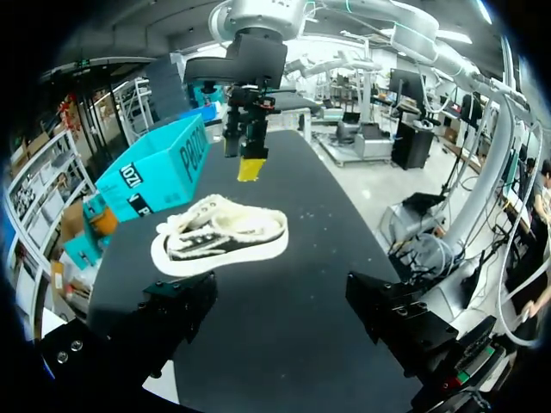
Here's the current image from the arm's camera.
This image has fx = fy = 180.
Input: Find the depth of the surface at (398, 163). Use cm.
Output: 183.8
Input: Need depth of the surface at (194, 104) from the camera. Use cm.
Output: 151.0
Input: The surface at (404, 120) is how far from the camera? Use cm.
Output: 160.1
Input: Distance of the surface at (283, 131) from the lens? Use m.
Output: 0.765
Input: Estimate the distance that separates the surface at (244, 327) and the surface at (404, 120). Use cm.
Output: 241.2
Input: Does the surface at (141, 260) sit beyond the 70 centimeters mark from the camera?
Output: No.
